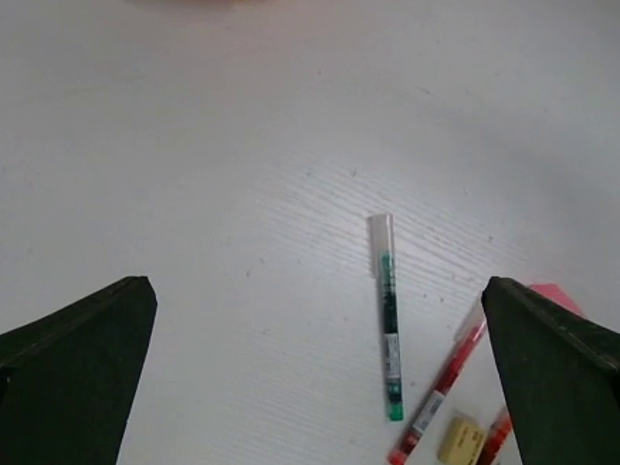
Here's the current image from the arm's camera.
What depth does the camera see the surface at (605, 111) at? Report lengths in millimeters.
455 millimeters.

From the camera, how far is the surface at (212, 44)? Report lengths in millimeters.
380 millimeters.

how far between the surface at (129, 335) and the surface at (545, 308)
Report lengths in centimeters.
9.7 centimeters.

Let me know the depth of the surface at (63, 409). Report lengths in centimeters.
10.5 centimeters.

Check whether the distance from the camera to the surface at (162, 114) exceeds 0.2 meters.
Yes.

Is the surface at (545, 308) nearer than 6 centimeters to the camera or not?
No.

